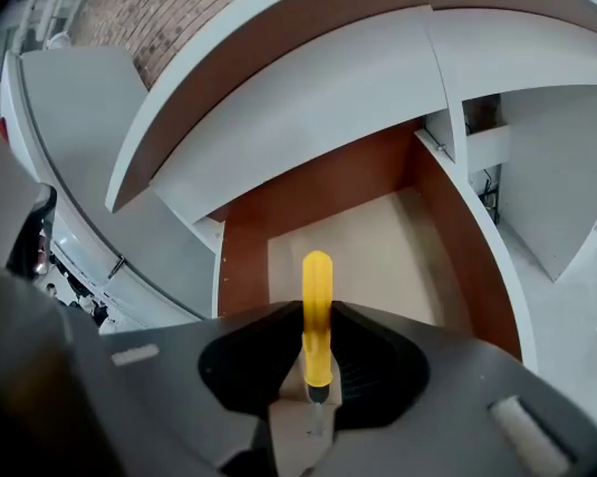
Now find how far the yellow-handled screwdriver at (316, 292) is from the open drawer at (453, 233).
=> 14.3 cm
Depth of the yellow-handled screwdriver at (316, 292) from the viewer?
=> 10.9 cm
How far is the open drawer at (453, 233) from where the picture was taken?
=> 12.2 cm
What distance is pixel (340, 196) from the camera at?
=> 21.3 cm
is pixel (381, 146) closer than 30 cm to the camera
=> yes
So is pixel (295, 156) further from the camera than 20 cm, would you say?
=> no
